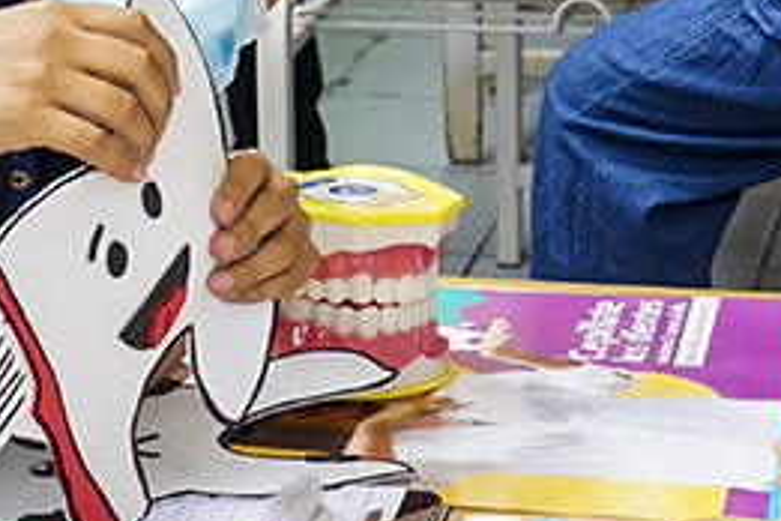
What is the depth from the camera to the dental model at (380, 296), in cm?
177.5
